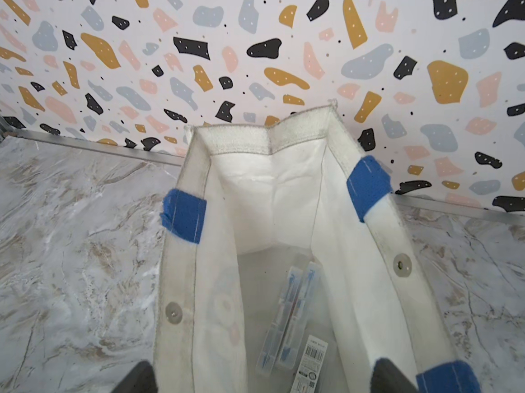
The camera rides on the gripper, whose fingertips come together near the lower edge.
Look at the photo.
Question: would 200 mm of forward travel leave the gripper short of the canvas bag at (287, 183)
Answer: yes

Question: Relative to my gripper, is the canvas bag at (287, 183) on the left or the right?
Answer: right

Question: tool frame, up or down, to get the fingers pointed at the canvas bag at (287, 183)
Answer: down

